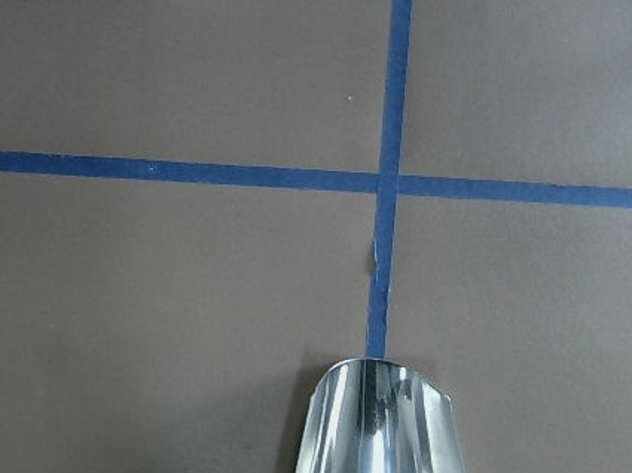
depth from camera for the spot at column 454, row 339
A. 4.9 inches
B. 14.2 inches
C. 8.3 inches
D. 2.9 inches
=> B. 14.2 inches
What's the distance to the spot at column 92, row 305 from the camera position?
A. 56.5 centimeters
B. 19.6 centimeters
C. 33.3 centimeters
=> C. 33.3 centimeters
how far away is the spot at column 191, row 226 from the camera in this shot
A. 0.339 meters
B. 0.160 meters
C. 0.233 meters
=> A. 0.339 meters
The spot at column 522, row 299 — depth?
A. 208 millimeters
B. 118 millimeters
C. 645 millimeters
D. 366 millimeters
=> D. 366 millimeters
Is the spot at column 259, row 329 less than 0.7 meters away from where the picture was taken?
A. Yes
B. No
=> A. Yes
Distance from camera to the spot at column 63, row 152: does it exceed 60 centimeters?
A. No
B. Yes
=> A. No
